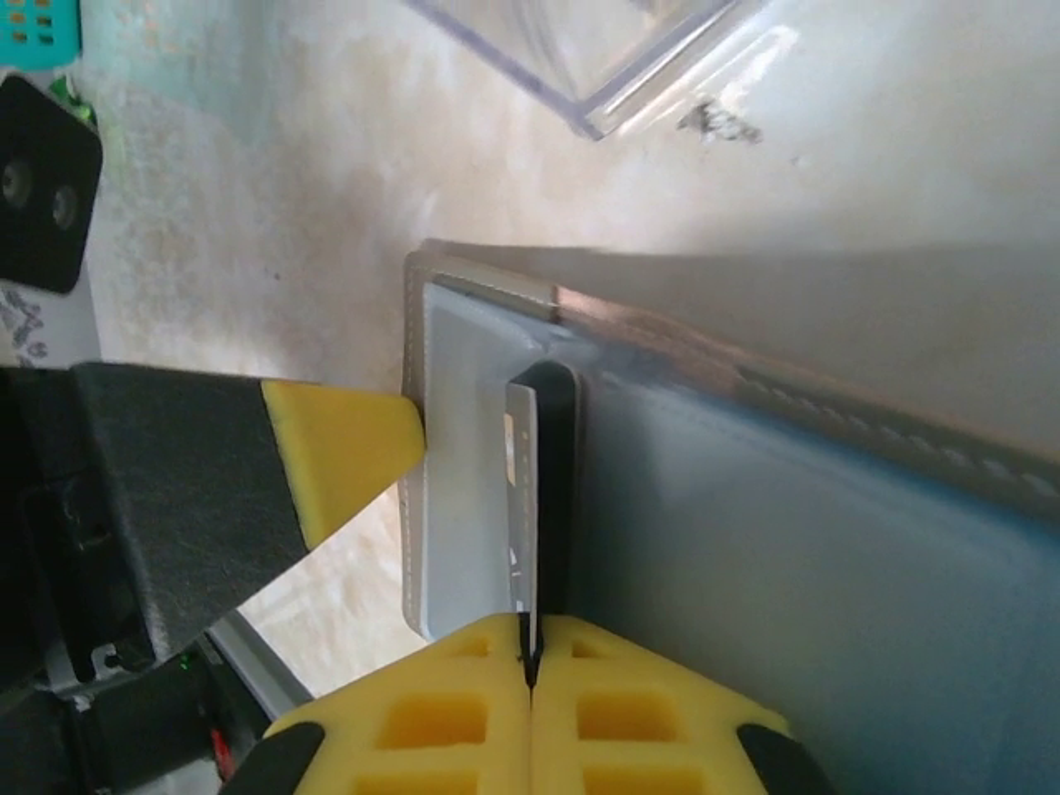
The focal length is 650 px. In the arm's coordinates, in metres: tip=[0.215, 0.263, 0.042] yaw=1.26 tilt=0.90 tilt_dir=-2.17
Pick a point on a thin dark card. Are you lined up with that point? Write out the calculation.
Thin dark card: pixel (542, 497)
Going straight down, the gripper lands at: (632, 602)
Error right in the picture ~ -0.012 m
Error up in the picture ~ 0.017 m
Picture right, in the arm's axes = (cos(yaw), sin(yaw)) = (cos(1.26), sin(1.26)) = (0.306, 0.952)
Picture up, in the arm's axes = (-sin(yaw), cos(yaw)) = (-0.952, 0.306)
Move = error right * picture right + error up * picture up = -0.012 * (0.306, 0.952) + 0.017 * (-0.952, 0.306) = (-0.020, -0.006) m
Target = tip + move = (0.215, 0.263) + (-0.020, -0.006) = (0.195, 0.257) m
Distance to move = sqrt((-0.020)**2 + (-0.006)**2) = 0.021 m
Lined up (within 0.02 m)? 0.021 >= 0.02, so no
